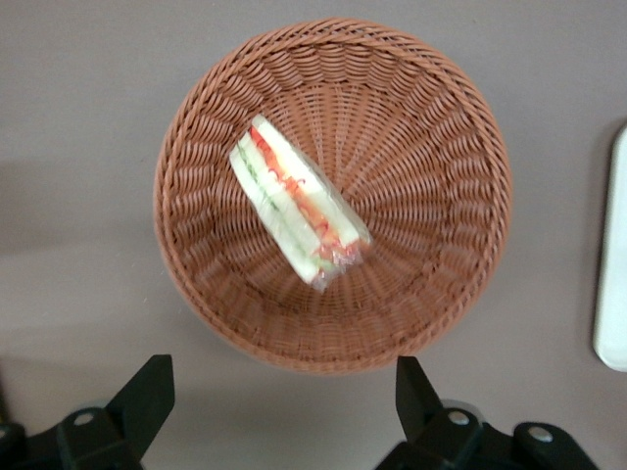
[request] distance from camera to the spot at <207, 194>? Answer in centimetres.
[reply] ~34.2 cm
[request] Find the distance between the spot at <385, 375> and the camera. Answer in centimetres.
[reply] ~41.0 cm
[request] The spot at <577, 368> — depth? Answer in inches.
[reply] ~16.3 in
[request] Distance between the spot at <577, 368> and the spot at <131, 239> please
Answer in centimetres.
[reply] ~48.8 cm
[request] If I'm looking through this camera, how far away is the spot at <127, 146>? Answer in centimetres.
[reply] ~34.6 cm
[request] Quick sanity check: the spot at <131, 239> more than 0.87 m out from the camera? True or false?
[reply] false
